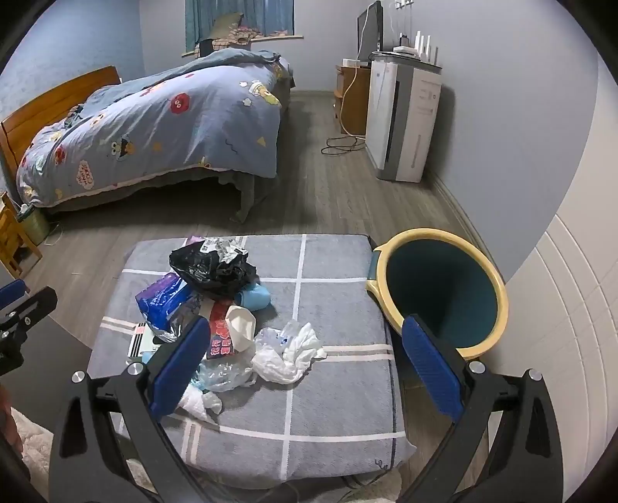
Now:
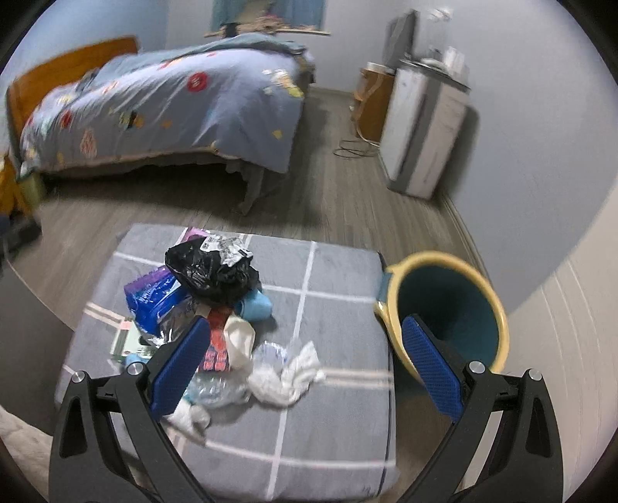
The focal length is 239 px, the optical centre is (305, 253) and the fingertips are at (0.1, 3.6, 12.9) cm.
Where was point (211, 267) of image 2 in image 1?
[211, 264]
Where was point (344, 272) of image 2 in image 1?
[335, 257]
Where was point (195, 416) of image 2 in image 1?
[207, 402]
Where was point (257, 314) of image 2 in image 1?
[256, 303]
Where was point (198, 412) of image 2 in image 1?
[210, 398]
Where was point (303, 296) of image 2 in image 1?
[299, 284]
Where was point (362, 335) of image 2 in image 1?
[357, 312]
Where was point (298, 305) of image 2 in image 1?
[295, 292]
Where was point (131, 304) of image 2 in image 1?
[142, 308]
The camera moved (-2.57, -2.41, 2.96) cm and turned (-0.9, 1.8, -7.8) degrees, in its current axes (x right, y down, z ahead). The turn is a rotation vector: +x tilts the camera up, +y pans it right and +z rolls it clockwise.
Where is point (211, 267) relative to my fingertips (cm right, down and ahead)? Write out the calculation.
Match in image 1: (211, 264)
Lens distortion: small
With the camera's turn undone = (211, 264) rotated by (0.9, -1.8, 7.8) degrees = (202, 247)
Parallax in y = 247 - 267 = -20 px
Pixels from centre = 247 - 253 = -6 px
Depth = (focal length × move down - pixels from centre × move ahead) / parallax = (239 × (-2.41) - (-6) × 2.96) / (-20) = (-575.99 - (-17.76)) / (-20) = -558.23 / (-20) = 27.9 cm
Right of the camera ≈ -11.6 cm
Down from the camera ≈ 1.7 cm
Offset = (right, down, depth) - fingertips = (-11.6, 1.7, 27.9) - (0.1, 3.6, 12.9) = (-11.7, -1.9, 15.0) cm
Between the fingers? no
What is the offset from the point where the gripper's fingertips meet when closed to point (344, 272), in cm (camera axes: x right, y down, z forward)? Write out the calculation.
Match in image 1: (335, 257)
Lens distortion: small
With the camera's turn undone = (335, 257) rotated by (0.9, -1.8, 7.8) degrees = (327, 257)
Parallax in x = 327 - 344 = -17 px
Pixels from centre = 327 - 305 = 22 px
Depth = (focal length × move right - pixels from centre × move ahead) / parallax = (239 × (-2.57) - 22 × 2.96) / (-17) = (-614.23 - 65.12) / (-17) = -679.35 / (-17) = 40.0 cm
Right of the camera = (x - centre x) × depth / focal length = (344 - 305) × 40.0 / 239 = 6.5 cm
Down from the camera = (y - centre y) × depth / focal length = (272 - 253) × 40.0 / 239 = 3.2 cm
Offset = (right, down, depth) - fingertips = (6.5, 3.2, 40.0) - (0.1, 3.6, 12.9) = (6.4, -0.4, 27.1) cm
Between the fingers? no
